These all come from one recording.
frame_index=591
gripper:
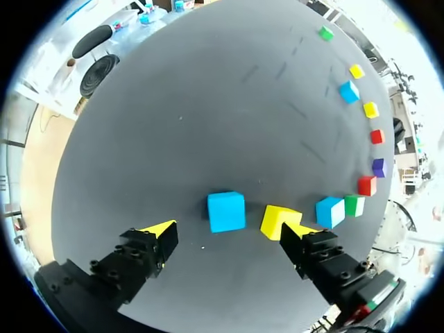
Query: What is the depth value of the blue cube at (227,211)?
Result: around 0.117 m
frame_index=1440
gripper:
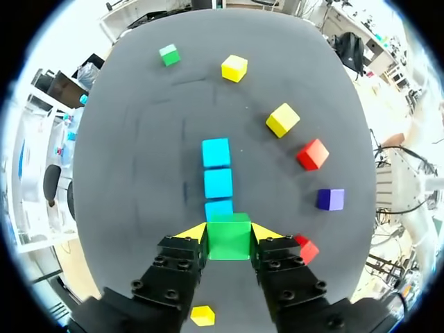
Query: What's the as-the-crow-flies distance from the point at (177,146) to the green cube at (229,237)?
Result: around 0.150 m
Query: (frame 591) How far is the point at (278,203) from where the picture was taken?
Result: around 0.156 m
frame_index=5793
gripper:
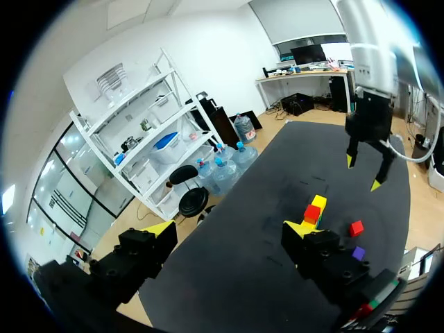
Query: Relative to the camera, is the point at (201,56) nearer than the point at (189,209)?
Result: no
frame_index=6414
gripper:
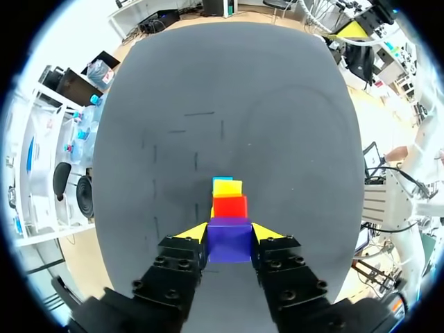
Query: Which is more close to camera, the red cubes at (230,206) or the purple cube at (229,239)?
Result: the purple cube
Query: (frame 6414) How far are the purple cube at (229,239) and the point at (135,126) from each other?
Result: around 0.300 m
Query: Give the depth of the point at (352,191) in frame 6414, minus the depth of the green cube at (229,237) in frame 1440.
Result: 0.144 m
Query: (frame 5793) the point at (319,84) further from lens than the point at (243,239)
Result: yes
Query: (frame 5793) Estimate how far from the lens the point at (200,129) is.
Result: around 1.868 m
